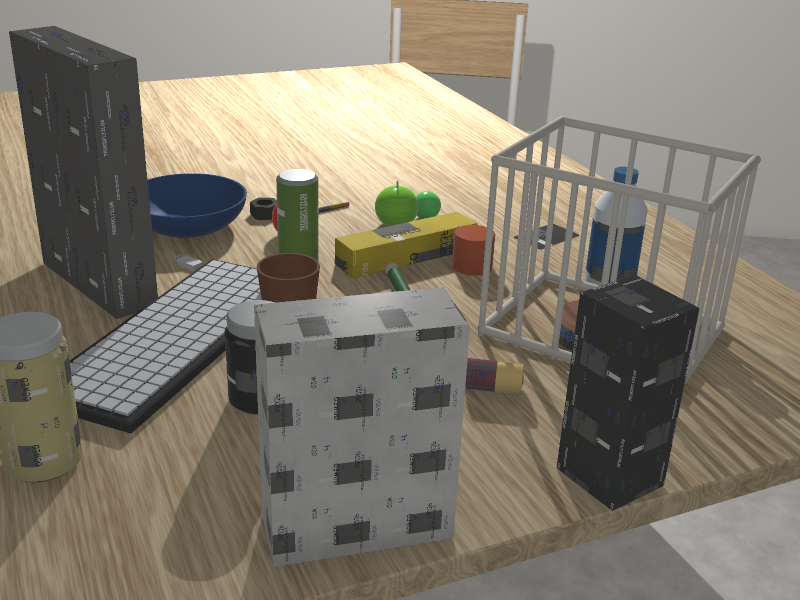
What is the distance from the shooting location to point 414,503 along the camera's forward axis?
31.74 inches

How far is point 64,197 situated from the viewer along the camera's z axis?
3.822ft

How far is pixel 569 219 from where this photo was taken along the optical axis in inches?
40.59

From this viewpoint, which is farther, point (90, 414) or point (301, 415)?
point (90, 414)

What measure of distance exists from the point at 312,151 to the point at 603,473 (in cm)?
100.2

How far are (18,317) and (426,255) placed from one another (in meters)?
0.603

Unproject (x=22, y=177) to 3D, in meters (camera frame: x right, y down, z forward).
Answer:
(-0.605, -0.196, 1.558)

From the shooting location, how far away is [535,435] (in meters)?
0.976

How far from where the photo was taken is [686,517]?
7.097 ft

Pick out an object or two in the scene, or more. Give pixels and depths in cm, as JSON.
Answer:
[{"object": "cylinder", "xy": [470, 249], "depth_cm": 127.9}, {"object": "jar", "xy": [36, 399], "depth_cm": 84.0}]

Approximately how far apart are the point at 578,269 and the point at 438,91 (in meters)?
0.945

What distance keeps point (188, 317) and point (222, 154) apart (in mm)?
618

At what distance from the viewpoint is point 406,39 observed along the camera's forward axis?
3044 millimetres

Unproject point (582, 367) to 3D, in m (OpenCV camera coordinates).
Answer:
(0.162, 0.060, 0.862)

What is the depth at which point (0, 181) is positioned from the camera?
1.539 meters

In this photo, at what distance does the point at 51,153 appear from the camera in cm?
115.5

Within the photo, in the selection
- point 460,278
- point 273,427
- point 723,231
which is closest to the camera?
point 273,427

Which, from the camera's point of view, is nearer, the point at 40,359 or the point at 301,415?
the point at 301,415
